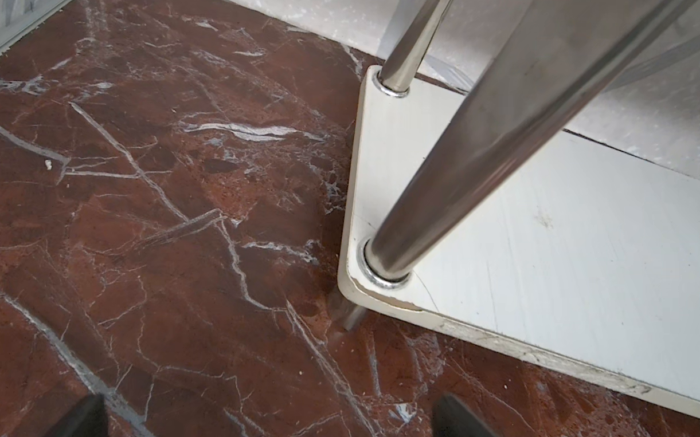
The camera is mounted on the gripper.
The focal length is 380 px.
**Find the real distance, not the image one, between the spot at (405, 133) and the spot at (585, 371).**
0.164 metres

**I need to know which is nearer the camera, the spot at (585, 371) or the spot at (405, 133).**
The spot at (585, 371)

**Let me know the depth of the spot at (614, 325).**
0.257 metres

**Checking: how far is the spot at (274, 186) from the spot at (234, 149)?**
0.046 metres

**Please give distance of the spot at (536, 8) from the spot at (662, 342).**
0.222 metres

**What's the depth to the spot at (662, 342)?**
0.263 metres

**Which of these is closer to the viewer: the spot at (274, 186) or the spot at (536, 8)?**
The spot at (536, 8)

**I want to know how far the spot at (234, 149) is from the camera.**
0.305 metres

